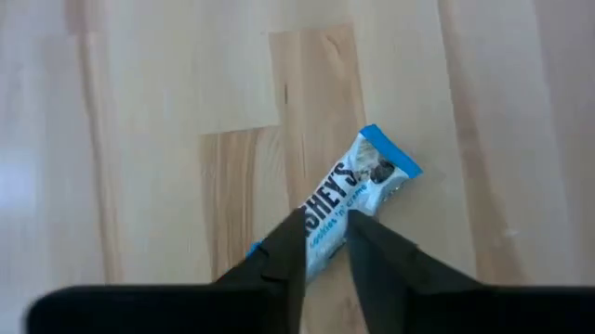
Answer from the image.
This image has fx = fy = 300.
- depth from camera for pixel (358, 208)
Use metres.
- Pixel (358, 208) sits about 0.129 m away.
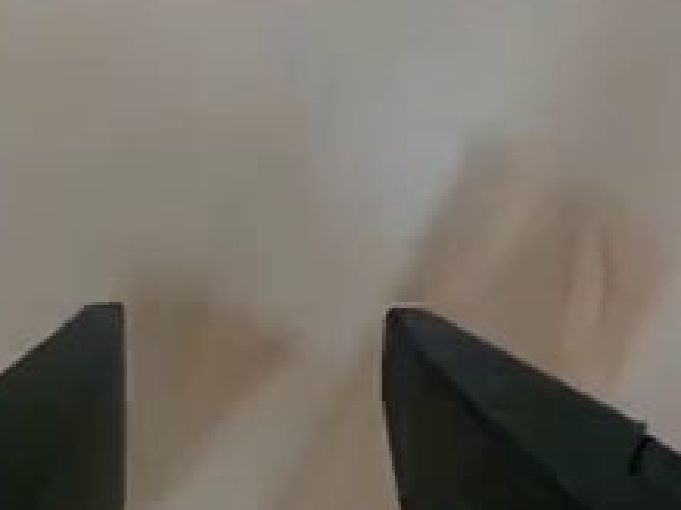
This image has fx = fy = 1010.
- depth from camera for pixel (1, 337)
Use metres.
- Pixel (1, 337) sits about 0.170 m away.
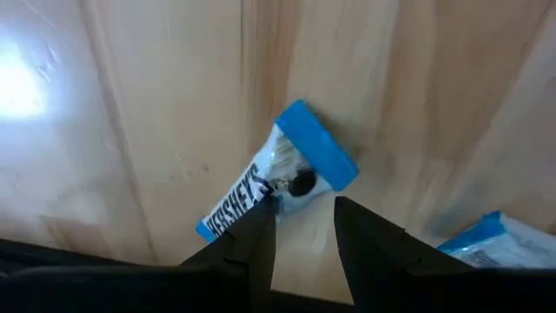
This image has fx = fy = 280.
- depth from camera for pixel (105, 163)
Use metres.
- Pixel (105, 163) sits about 0.135 m away.
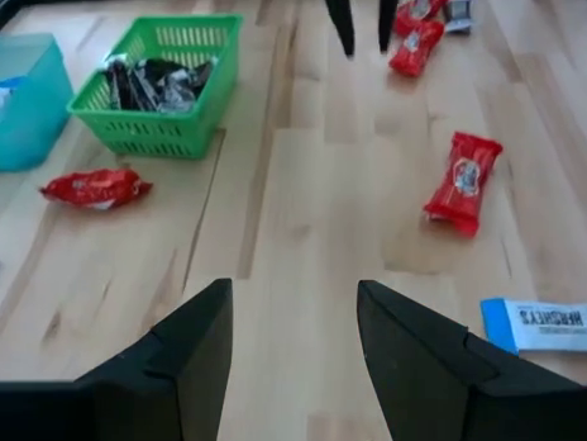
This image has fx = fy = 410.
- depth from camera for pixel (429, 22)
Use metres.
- Pixel (429, 22) sits about 0.452 m away.
